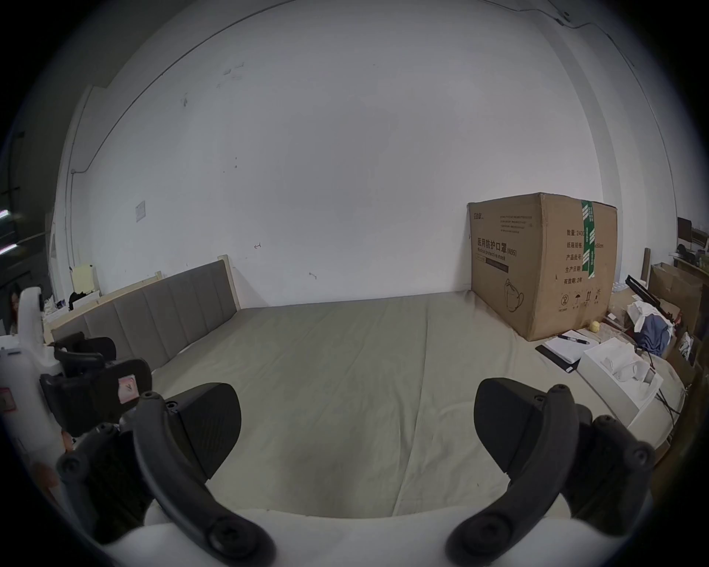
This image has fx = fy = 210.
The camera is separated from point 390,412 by 42.1 cm.
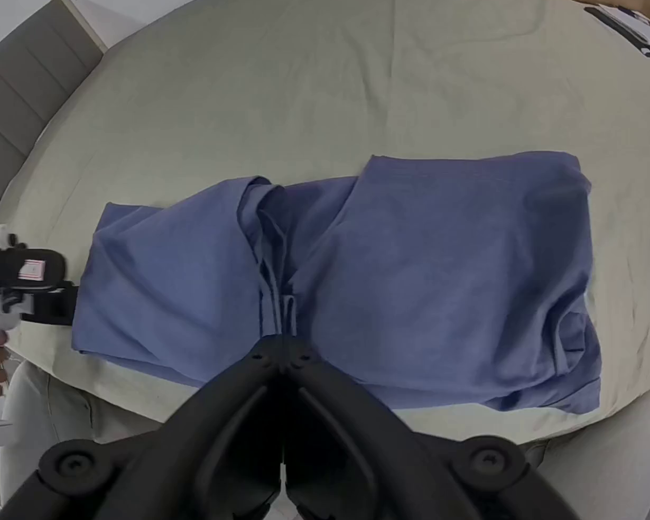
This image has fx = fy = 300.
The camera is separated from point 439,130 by 24.6 cm.
